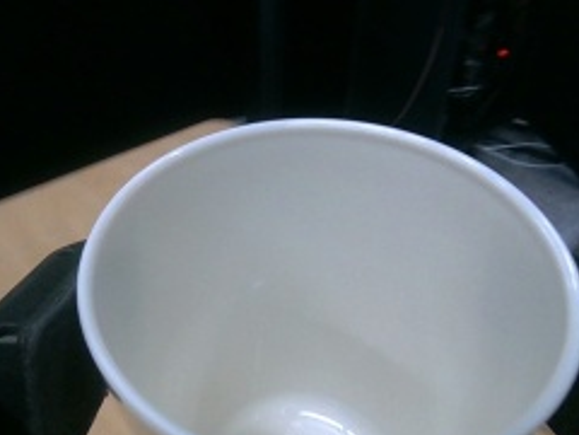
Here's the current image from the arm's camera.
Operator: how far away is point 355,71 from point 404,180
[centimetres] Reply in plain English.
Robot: ~157.1 cm
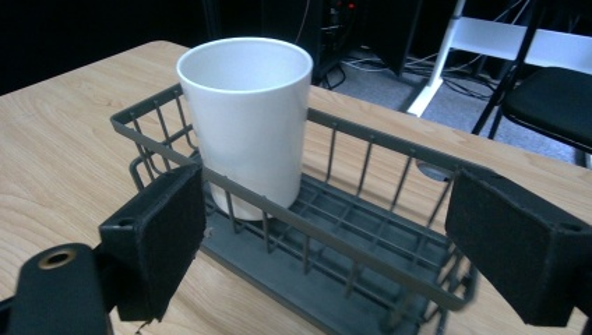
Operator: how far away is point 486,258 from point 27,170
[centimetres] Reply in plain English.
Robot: ~40.1 cm
